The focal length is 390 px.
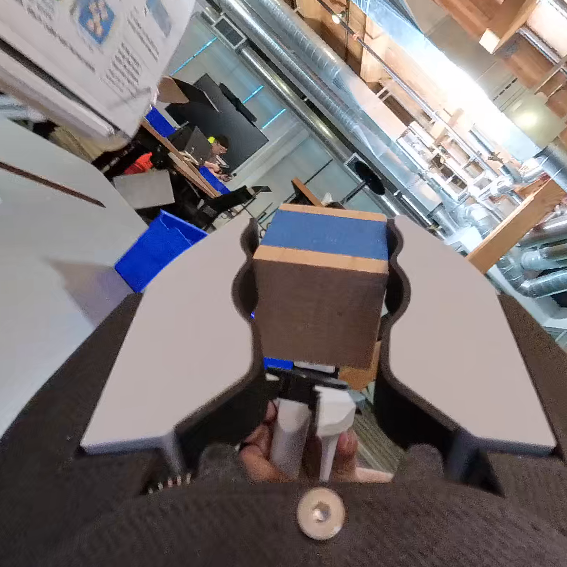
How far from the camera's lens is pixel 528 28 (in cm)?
270.4

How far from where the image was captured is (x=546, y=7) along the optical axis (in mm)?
2453

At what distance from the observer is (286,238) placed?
0.395ft

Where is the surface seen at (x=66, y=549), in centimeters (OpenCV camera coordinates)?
(-2.5, 3.1, 5.4)

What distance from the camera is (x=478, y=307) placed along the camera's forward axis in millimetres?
84

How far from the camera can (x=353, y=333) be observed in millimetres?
121

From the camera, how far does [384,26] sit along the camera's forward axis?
9.210 feet

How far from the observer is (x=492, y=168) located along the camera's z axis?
3.973 meters

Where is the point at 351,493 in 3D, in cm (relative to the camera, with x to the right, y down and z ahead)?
(1.0, 2.7, 5.4)

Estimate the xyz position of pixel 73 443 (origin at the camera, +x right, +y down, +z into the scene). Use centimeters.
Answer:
(-3.2, 2.4, 6.9)

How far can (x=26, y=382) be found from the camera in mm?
303

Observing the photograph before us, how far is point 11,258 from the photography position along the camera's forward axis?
400mm
